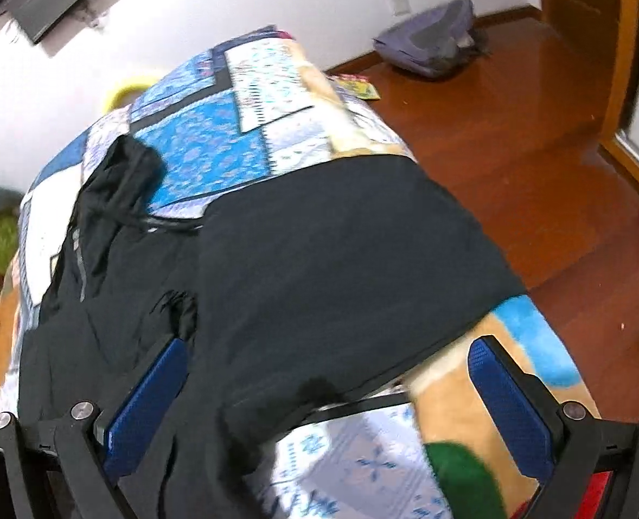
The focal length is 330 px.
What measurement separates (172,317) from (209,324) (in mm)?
109

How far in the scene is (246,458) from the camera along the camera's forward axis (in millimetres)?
159

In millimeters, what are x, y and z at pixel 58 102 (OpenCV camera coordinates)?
(-1140, -661, 997)

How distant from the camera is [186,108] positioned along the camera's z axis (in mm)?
531

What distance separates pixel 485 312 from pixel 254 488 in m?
0.18

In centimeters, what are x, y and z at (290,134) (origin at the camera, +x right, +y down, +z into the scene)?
(-4.1, -17.3, 44.1)

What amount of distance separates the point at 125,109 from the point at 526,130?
3.778ft

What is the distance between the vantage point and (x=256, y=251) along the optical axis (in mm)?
243

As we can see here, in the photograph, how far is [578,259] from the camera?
0.65 metres

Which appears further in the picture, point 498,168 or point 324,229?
point 498,168

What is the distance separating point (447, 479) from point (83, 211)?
509 millimetres

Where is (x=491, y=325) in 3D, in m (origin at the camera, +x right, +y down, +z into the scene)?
(0.111, 0.044, 0.195)

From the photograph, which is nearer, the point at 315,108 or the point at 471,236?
the point at 471,236

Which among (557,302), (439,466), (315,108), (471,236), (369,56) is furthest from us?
(369,56)

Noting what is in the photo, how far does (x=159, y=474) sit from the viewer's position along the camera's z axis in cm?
19.5

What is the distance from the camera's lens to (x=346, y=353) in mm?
186

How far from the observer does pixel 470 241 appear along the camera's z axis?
9.47 inches

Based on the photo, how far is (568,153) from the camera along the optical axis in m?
0.80

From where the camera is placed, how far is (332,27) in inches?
46.31

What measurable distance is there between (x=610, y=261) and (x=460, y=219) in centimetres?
72.4

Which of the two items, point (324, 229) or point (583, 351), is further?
point (583, 351)

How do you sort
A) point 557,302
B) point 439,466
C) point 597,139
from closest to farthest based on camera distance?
point 439,466 < point 557,302 < point 597,139

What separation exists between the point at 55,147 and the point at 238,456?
167.1 centimetres
